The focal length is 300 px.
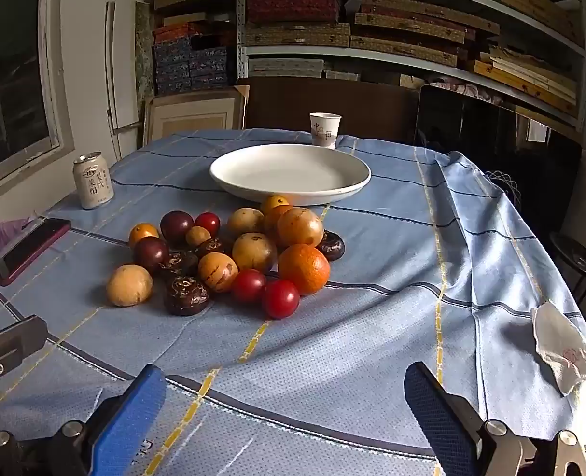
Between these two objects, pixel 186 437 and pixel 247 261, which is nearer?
pixel 186 437

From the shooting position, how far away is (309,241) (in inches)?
11.06

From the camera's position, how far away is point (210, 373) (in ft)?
0.547

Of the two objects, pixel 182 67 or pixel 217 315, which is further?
pixel 182 67

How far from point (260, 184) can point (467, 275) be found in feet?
1.107

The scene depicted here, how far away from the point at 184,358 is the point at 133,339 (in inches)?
2.04

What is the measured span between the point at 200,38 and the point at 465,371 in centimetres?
201.4

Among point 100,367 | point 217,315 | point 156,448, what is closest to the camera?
point 156,448

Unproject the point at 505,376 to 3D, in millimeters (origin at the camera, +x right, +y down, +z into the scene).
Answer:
(184, 109, 185)

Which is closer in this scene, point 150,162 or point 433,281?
point 433,281

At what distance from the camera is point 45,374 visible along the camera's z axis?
15.6cm

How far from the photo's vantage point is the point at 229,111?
1465mm

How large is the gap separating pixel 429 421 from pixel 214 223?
310 mm

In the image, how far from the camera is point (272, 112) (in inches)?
57.96

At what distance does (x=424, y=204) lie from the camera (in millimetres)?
458

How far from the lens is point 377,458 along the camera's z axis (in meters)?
0.134

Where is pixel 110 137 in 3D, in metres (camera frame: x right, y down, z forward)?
(-1.028, -0.617, 1.413)

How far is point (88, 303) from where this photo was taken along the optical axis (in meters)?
0.243

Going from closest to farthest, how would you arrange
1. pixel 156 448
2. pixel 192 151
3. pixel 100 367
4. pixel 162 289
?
pixel 156 448 → pixel 100 367 → pixel 162 289 → pixel 192 151

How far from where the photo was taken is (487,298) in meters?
0.268

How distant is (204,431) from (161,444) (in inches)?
1.12

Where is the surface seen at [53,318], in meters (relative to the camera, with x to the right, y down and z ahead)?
(-0.240, 0.070, 0.217)

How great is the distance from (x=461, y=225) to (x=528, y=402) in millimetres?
259
